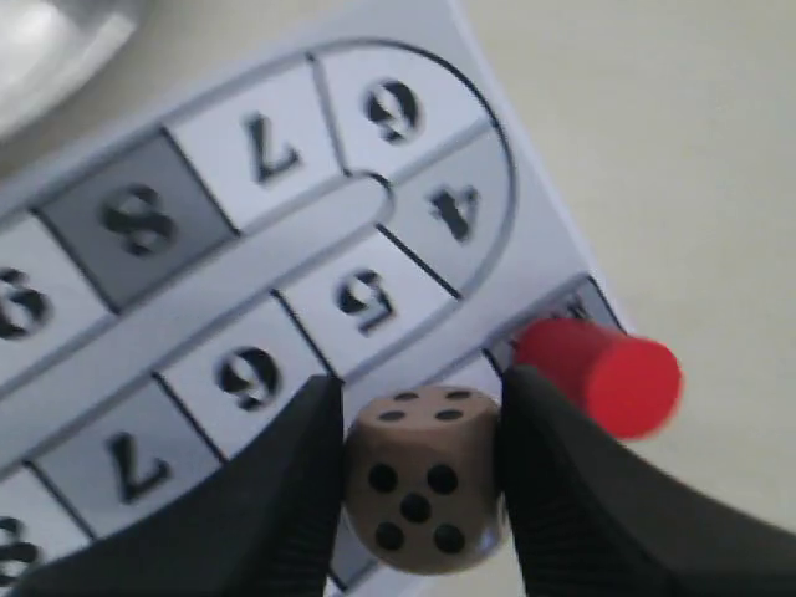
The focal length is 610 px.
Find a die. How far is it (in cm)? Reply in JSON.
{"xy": [424, 500], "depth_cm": 11.2}
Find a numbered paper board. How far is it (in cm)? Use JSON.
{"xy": [343, 212], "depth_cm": 22.1}
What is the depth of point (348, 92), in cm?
21.9
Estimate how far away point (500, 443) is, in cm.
11.6
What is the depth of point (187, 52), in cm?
20.6
